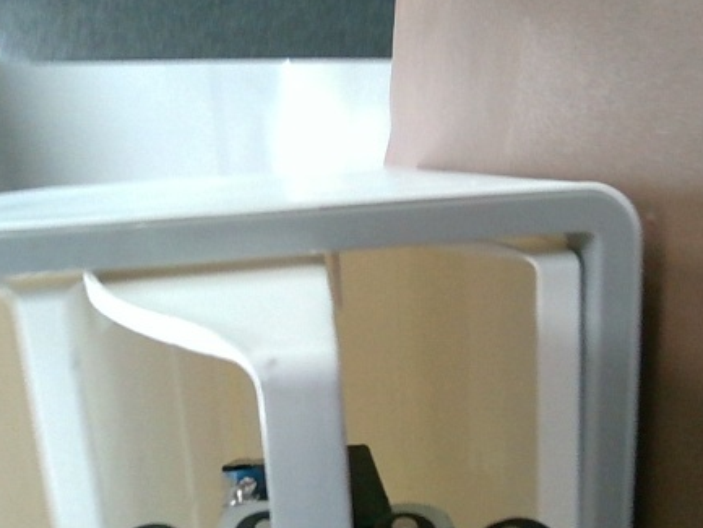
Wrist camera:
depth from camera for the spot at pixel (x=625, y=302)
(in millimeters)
Approximately 165 mm.
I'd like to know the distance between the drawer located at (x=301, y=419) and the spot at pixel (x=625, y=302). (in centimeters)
The distance is about 10 cm.
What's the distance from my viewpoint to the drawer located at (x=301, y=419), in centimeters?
It's about 11 cm away.
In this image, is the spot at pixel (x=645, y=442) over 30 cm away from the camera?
nope
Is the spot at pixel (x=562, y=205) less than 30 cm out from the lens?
yep
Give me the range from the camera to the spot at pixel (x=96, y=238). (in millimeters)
Approximately 151 mm.
